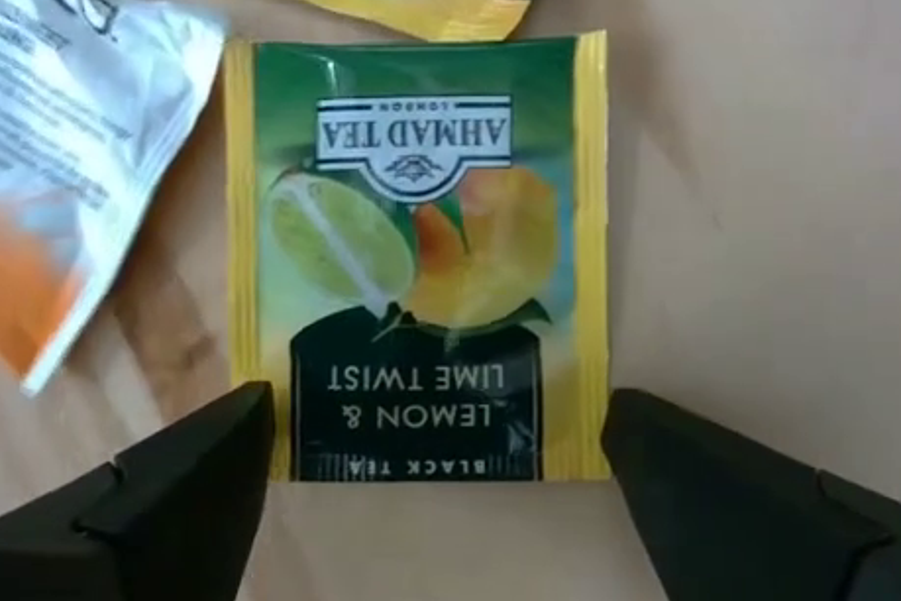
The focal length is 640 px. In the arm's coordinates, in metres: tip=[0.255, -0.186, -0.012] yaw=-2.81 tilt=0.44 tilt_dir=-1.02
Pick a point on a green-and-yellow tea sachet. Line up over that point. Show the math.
Green-and-yellow tea sachet: at (417, 152)
Going straight down, the gripper lands at: (459, 418)
Gap right in the picture ≈ -0.006 m
Gap up in the picture ≈ 0.041 m
Picture right, in the arm's axes = (cos(yaw), sin(yaw)) = (cos(-2.81), sin(-2.81)) = (-0.946, -0.326)
Picture up, in the arm's axes = (-sin(yaw), cos(yaw)) = (0.326, -0.946)
Move = gap right · picture right + gap up · picture up = -0.006 · (-0.946, -0.326) + 0.041 · (0.326, -0.946) = (0.019, -0.037) m
Goal = tip + move = (0.255, -0.186) + (0.019, -0.037) = (0.274, -0.223) m
Length of the move = √(0.019² + (-0.037)²) = 0.042 m
Lined up to begin with (within 0.02 m)? 0.042 ≥ 0.02, so no
